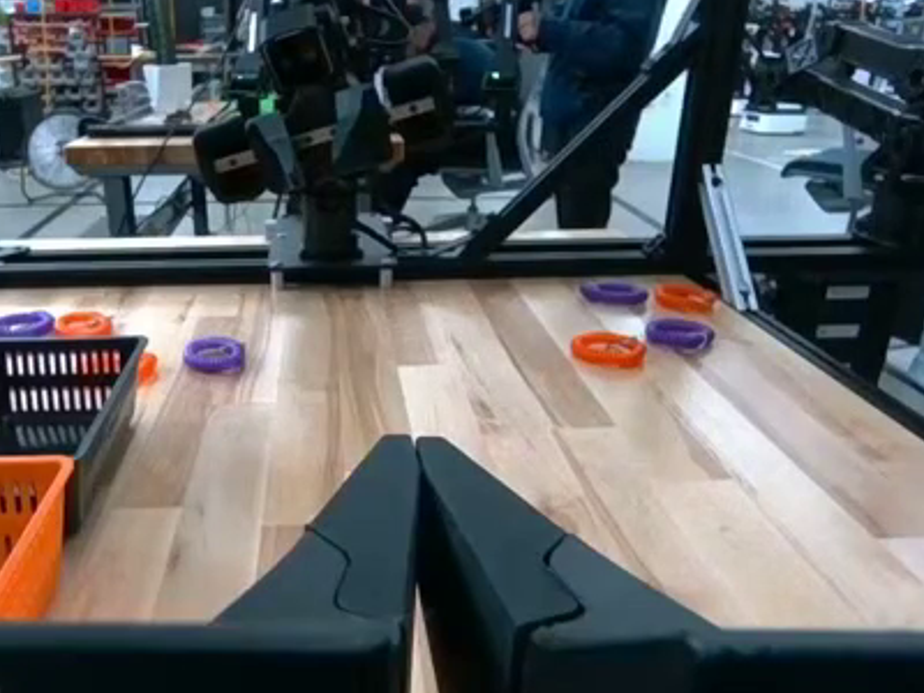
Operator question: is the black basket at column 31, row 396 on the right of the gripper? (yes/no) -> No.
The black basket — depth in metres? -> Roughly 0.490 m.
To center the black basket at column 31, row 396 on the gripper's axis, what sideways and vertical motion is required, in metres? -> 0.226 m to the left, 0.142 m down.
